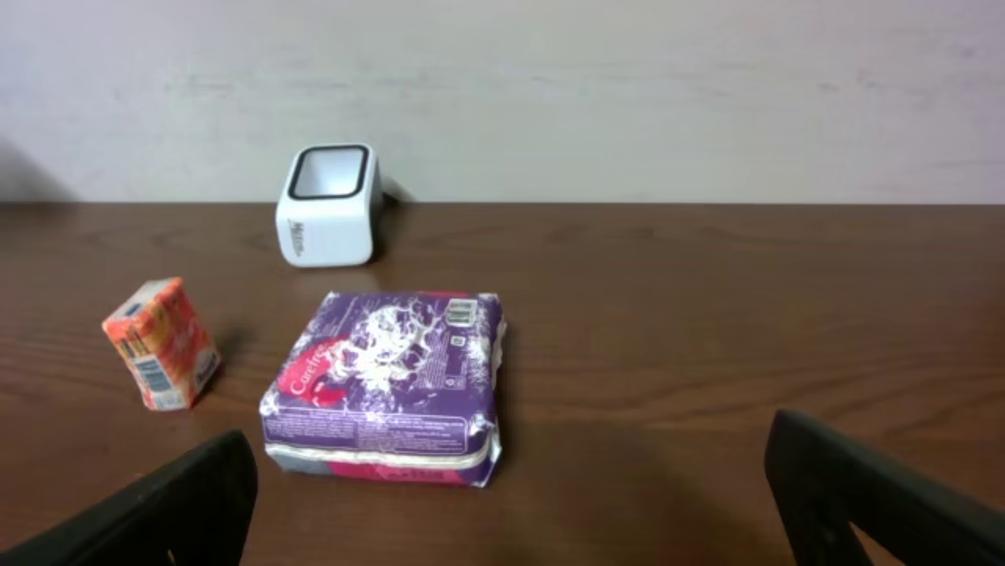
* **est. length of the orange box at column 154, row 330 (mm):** 78
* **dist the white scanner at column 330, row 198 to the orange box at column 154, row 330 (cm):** 19.8
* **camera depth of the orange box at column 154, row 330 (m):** 0.306
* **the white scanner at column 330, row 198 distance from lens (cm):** 46.5
